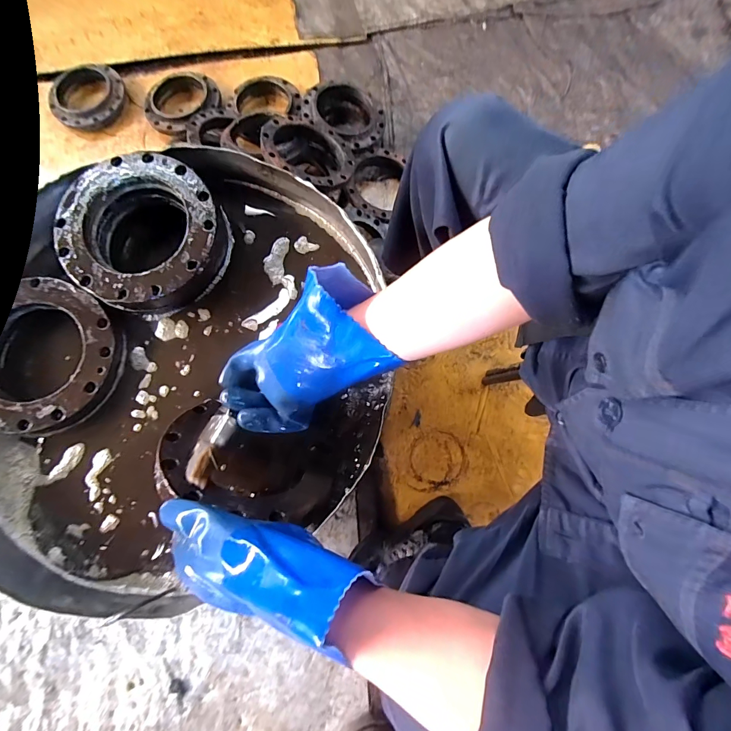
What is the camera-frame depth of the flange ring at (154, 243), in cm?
50.4
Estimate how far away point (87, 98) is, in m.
1.018
